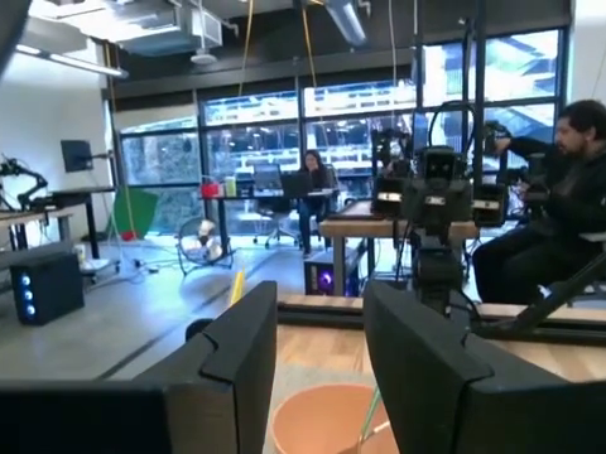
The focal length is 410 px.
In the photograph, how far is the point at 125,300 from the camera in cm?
358.1

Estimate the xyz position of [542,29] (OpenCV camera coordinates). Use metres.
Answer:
(2.359, -1.952, 4.124)

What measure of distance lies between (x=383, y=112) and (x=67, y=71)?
3.60 meters

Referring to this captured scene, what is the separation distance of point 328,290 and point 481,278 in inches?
36.11

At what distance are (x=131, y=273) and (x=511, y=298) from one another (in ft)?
12.10

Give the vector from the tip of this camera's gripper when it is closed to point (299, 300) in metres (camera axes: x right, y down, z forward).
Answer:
(-0.014, 0.152, 0.842)

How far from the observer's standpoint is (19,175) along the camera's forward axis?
3.50 meters

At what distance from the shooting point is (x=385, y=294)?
96 mm

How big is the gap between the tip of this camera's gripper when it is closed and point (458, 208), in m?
0.56

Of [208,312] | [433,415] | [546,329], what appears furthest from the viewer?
[208,312]

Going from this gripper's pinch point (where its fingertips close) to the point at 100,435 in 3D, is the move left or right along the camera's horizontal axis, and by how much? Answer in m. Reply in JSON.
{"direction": "left", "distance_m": 0.023}

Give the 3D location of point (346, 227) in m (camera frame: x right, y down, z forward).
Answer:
(0.216, 0.004, 2.071)

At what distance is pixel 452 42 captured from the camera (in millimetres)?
4178

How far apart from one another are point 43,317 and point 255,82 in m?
3.36

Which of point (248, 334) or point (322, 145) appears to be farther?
point (322, 145)

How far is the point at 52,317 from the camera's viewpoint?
3.18 meters

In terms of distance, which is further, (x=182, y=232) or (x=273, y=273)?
(x=182, y=232)

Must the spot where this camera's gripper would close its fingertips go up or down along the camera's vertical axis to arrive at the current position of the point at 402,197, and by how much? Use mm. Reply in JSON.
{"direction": "up", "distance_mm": 66}

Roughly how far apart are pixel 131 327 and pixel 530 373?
3296 millimetres

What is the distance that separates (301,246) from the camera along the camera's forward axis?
180.76 inches

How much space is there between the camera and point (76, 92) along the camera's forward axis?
4.66 m

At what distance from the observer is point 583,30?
3.89 meters

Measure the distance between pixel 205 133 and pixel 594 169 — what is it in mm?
4184

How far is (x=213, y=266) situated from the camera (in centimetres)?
450.0

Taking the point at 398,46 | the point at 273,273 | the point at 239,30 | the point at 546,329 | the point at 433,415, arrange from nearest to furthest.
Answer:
the point at 433,415
the point at 546,329
the point at 273,273
the point at 398,46
the point at 239,30

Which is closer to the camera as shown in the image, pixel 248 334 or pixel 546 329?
pixel 248 334

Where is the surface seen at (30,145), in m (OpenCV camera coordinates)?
(-2.716, -0.813, 3.942)
